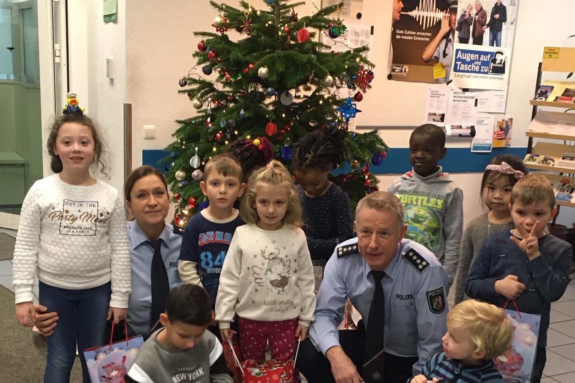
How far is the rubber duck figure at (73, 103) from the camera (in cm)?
213.9
